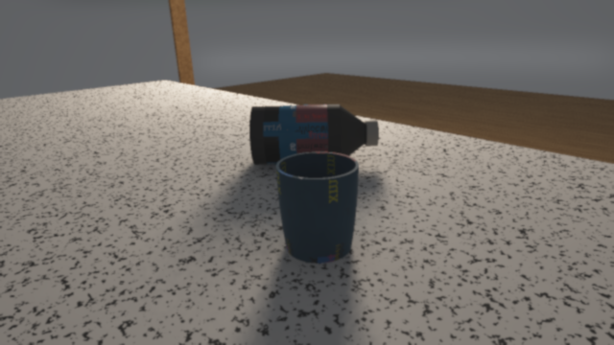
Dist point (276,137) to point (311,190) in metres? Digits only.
0.187
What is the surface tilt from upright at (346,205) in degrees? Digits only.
3
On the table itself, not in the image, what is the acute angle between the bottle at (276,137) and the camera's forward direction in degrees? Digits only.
89
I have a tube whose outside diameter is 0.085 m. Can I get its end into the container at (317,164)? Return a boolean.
false
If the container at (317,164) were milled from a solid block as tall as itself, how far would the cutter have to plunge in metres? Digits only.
0.060
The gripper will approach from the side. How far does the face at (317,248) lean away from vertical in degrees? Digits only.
6
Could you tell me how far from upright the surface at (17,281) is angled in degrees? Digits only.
90
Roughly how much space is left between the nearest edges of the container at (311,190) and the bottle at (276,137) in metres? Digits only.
0.127
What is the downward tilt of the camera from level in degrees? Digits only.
20
